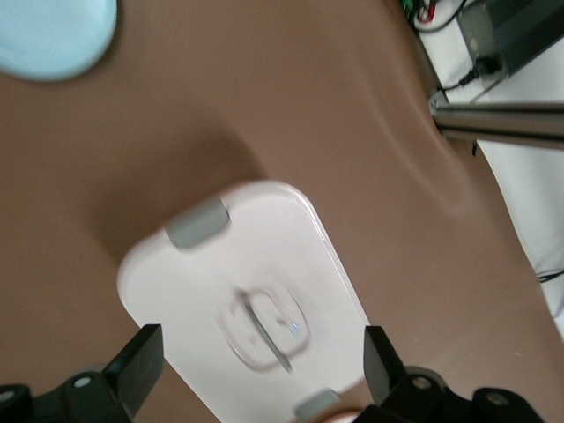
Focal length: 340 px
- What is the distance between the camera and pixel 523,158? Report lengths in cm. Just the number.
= 62.1
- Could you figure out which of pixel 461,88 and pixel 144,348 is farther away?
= pixel 461,88
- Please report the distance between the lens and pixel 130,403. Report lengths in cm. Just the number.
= 12.3
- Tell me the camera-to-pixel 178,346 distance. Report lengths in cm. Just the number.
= 39.8
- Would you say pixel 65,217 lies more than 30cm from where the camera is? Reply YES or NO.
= YES
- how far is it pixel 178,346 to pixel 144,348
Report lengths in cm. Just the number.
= 29.4
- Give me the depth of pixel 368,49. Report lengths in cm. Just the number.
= 49.8
